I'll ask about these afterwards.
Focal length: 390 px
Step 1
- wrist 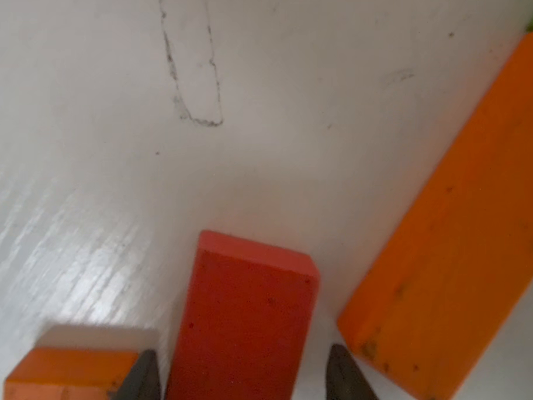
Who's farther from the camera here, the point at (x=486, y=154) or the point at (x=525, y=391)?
The point at (x=525, y=391) is more distant.
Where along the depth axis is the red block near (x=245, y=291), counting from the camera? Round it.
Around 9 centimetres.
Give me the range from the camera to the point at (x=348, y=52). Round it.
About 10 centimetres.
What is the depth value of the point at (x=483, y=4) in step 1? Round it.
I'd say 10 centimetres.
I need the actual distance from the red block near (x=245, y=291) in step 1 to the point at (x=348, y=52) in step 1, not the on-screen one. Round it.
Looks like 6 centimetres.
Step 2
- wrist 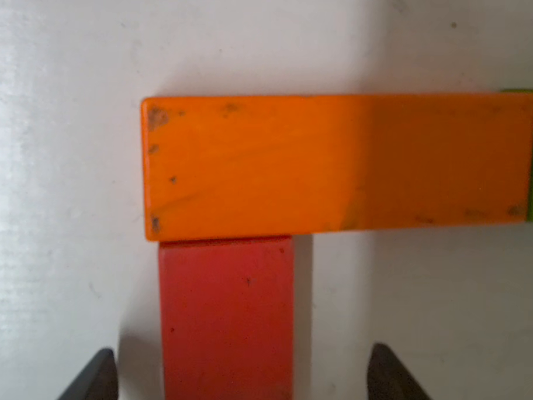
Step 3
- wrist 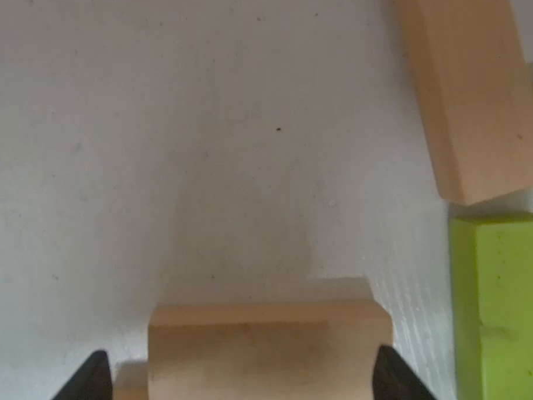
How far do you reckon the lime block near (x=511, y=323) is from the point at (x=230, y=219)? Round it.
They're about 9 centimetres apart.
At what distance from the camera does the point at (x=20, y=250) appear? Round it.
13 centimetres or so.
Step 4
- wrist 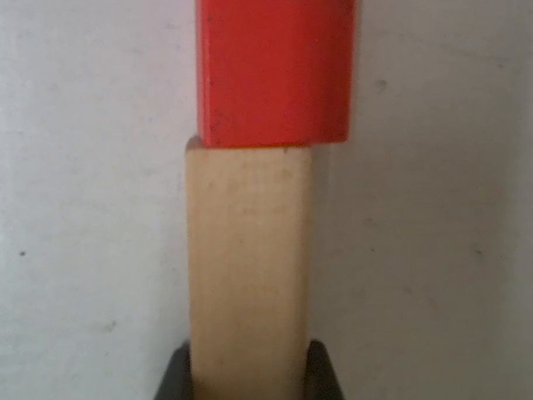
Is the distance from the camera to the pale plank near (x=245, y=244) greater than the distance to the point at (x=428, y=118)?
no
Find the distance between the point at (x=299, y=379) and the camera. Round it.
9 centimetres from the camera.
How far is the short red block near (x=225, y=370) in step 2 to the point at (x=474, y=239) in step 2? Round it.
It's about 7 centimetres.
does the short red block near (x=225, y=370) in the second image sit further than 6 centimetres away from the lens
yes
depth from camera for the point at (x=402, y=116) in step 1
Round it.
Roughly 11 centimetres from the viewpoint.
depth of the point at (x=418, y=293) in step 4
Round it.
I'd estimate 12 centimetres.
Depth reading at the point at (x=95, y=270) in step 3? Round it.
Around 13 centimetres.
